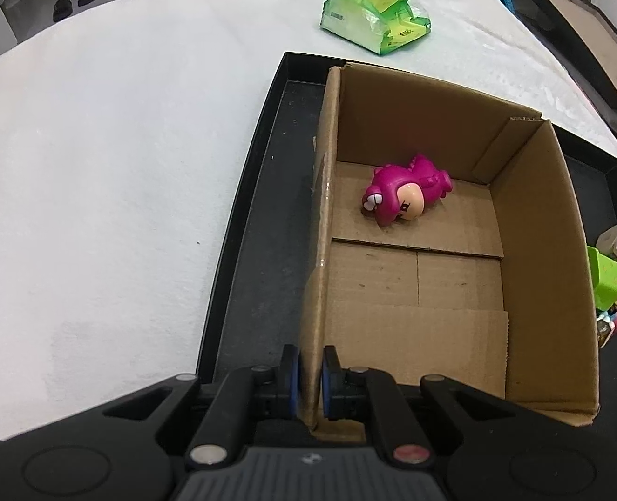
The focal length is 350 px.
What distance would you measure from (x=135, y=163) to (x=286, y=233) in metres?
0.148

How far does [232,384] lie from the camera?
0.291ft

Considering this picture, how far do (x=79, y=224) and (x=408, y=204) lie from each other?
0.252m

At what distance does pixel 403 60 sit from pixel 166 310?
351 mm

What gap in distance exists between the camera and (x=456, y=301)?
0.215 m

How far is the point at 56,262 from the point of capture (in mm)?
225

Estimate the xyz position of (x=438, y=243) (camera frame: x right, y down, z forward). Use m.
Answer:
(0.089, -0.006, 0.227)

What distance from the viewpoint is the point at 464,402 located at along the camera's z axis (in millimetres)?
82

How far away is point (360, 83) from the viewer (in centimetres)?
18.8

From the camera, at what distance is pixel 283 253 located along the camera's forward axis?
0.772 ft

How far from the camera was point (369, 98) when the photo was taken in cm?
19.6

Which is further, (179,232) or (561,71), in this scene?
(561,71)

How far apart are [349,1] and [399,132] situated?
8.69 inches

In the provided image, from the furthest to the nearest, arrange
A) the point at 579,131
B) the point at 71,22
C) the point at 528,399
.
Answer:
1. the point at 71,22
2. the point at 579,131
3. the point at 528,399

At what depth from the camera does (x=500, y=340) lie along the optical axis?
20.2cm

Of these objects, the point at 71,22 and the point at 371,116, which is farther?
the point at 71,22

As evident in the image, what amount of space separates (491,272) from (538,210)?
58 millimetres

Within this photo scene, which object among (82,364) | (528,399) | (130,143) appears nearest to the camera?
(528,399)

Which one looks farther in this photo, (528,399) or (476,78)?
(476,78)

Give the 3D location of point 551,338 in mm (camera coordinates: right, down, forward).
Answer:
(142, 49, 161)

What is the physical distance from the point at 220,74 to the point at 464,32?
1.144 feet

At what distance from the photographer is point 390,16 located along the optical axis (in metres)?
0.350

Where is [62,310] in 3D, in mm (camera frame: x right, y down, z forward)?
(-186, 43, 210)
